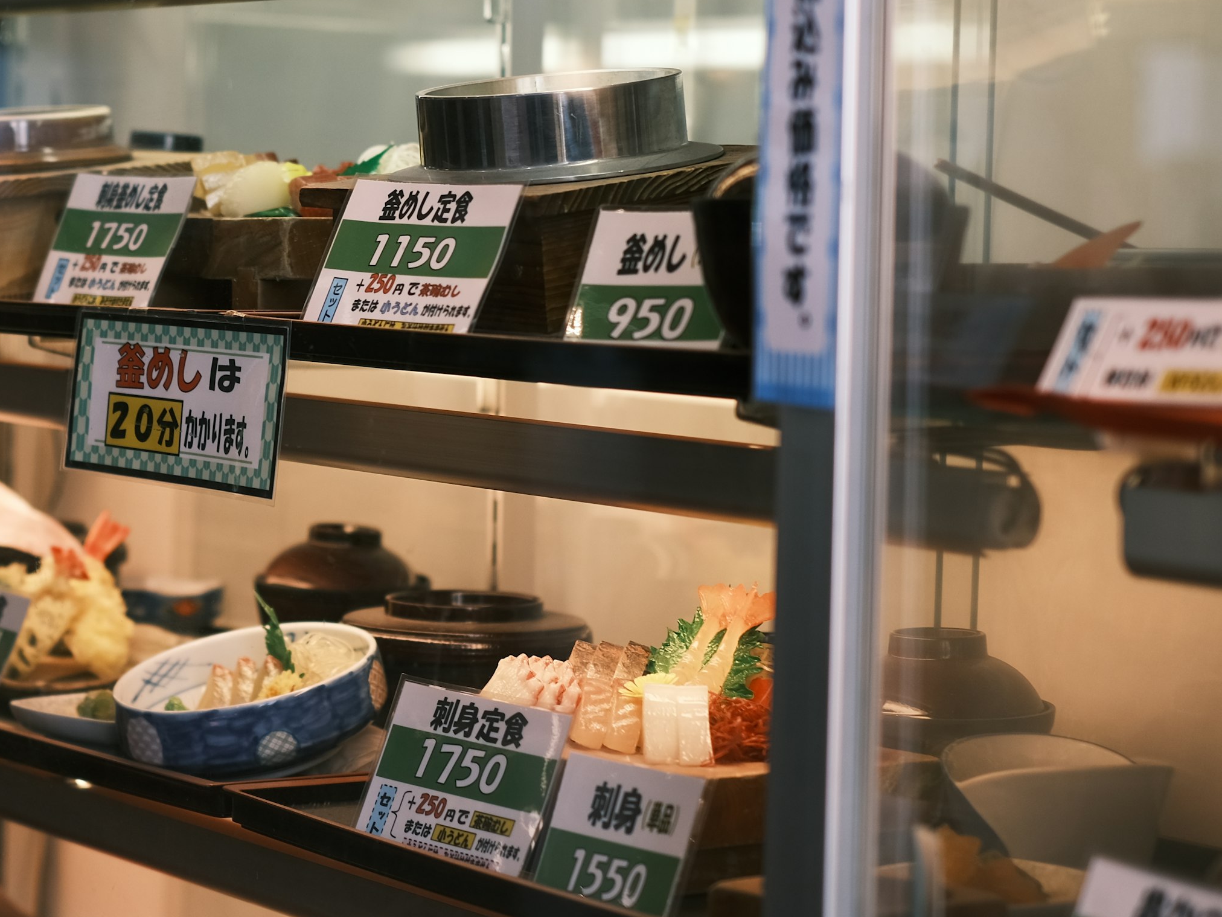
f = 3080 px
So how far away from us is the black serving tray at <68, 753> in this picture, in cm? 161.6
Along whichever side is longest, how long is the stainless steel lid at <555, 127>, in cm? 13.9
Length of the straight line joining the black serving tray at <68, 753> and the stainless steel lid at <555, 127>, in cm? 43.2
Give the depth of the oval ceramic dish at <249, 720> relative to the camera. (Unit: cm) 154.1
